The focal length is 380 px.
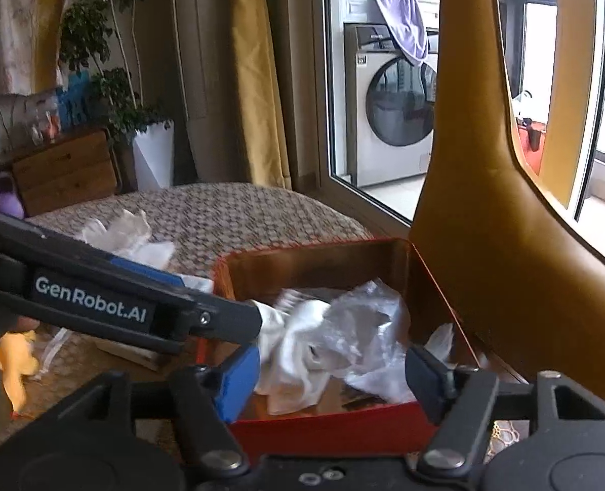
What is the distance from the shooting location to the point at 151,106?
5.394 feet

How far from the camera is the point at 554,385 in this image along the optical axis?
7.2 cm

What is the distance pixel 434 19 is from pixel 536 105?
98.5cm

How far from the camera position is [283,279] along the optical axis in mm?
359

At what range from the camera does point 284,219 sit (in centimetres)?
54.4

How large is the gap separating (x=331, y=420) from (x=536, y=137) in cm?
221.8

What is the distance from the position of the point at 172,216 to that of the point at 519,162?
0.601m

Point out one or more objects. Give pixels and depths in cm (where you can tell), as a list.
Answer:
- crumpled clear plastic bag [368, 318]
- yellow soft toy [18, 364]
- white cloth [292, 354]: 25.4 cm
- red tin box [332, 425]: 20.4 cm

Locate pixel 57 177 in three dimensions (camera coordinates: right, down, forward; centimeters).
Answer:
(-114.8, -32.9, 146.9)

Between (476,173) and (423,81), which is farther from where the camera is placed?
(423,81)

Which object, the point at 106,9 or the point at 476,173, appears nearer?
the point at 476,173

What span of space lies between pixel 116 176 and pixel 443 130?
151.4cm

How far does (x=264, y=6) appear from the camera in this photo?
1340 millimetres

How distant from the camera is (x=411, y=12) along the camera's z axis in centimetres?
151.5

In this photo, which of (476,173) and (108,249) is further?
(476,173)

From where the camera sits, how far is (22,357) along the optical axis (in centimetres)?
28.9

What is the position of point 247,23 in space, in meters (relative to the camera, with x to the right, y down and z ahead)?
(-0.242, -0.914, 1.342)

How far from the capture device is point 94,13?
4.241 ft
